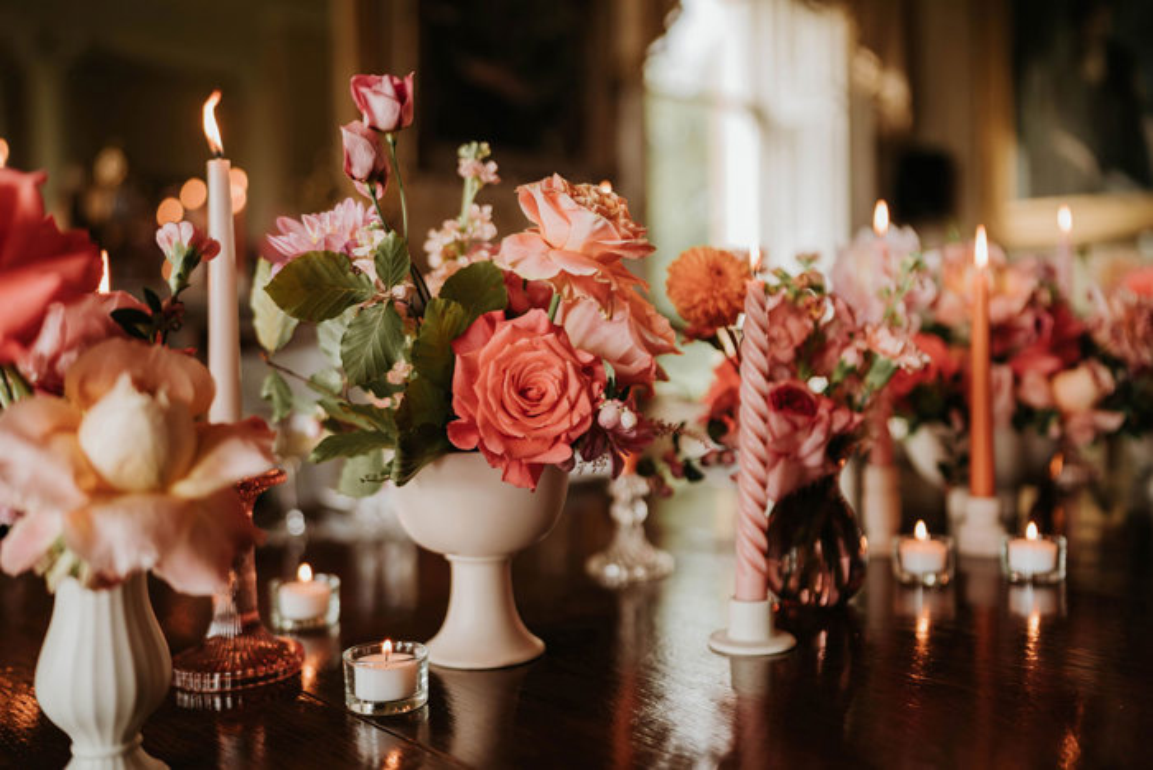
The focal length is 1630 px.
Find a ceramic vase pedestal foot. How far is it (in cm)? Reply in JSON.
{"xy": [483, 619], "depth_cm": 106.7}
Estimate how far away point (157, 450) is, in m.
0.784
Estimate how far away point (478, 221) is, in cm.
107.2
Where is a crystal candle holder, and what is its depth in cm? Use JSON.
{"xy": [386, 678], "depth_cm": 96.2}
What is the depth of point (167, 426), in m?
0.786
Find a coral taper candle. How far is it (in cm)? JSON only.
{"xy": [755, 444], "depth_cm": 108.6}
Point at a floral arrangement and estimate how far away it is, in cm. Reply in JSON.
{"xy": [465, 322], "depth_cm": 99.2}
